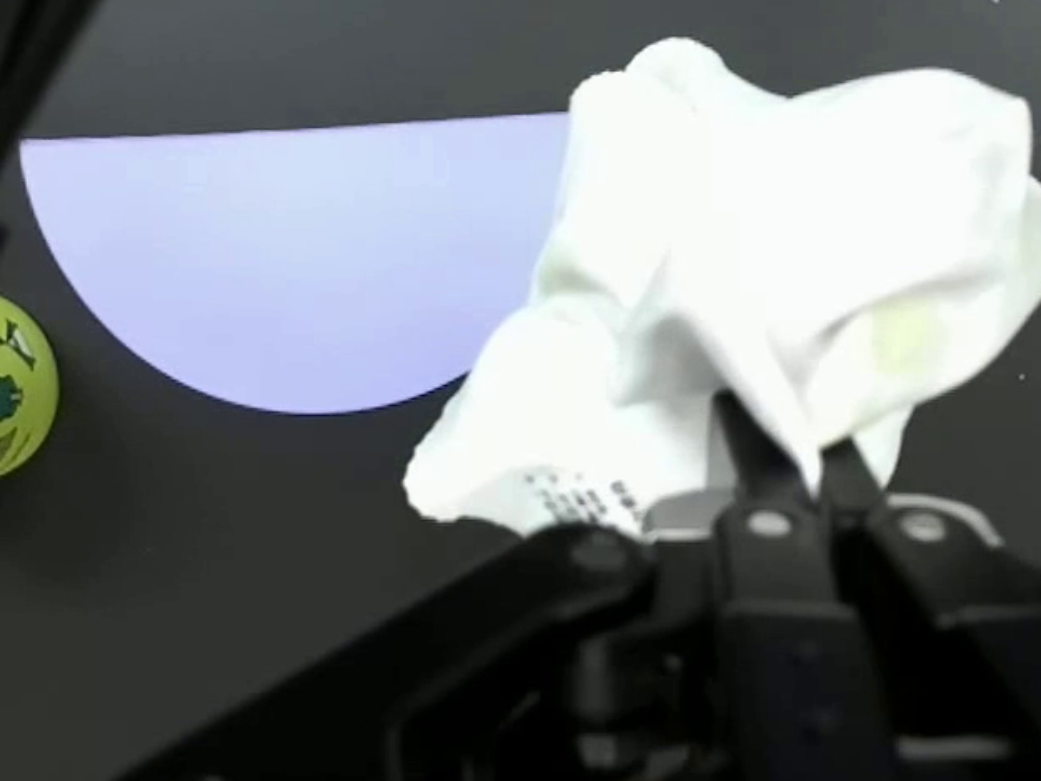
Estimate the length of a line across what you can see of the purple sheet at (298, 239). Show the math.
Actual size ~ 11.9 cm
Edges: (293, 130), (307, 411)
Size in the image = sqrt((307 - 293)**2 + (411 - 130)**2) = 281 px
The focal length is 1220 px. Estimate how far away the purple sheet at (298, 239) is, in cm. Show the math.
Depth = focal length * actual size / size in the image = 1220 * 11.9 / 281 = 51.7 cm
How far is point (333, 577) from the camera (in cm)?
52.1
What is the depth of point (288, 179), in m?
0.514
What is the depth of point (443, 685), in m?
0.100
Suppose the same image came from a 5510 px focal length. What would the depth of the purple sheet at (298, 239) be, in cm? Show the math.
Depth = focal length * actual size / size in the image = 5510 * 11.9 / 281 = 233.3 cm
